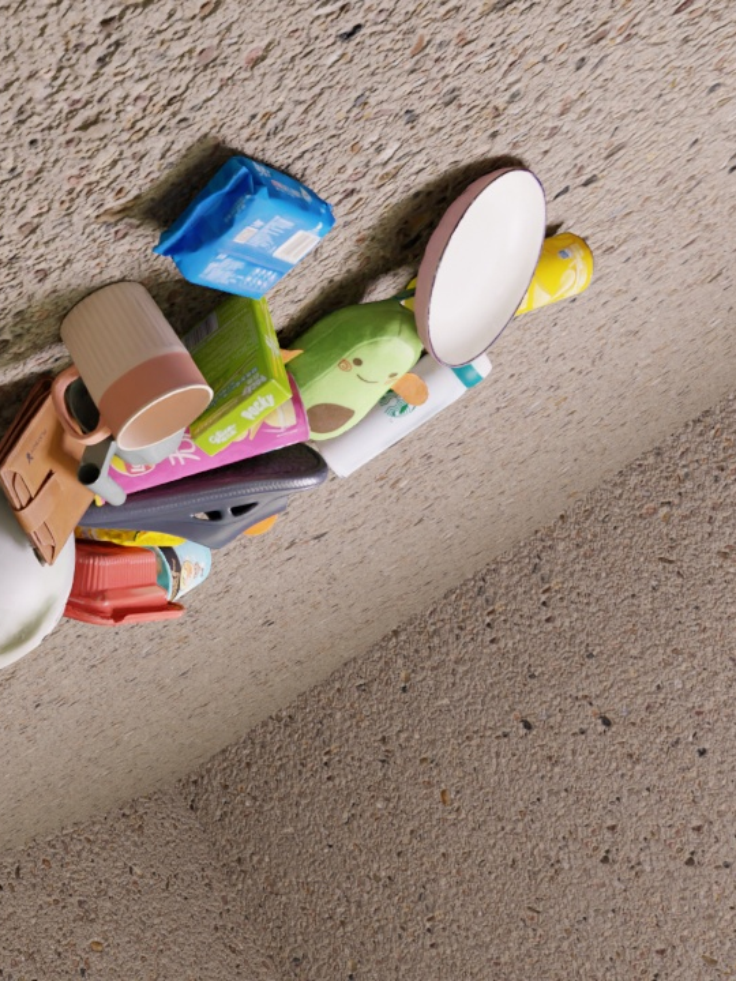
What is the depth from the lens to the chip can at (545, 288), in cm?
130.1
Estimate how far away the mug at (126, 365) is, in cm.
97.8
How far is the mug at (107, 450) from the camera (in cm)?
107.7
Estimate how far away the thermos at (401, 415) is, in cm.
149.5
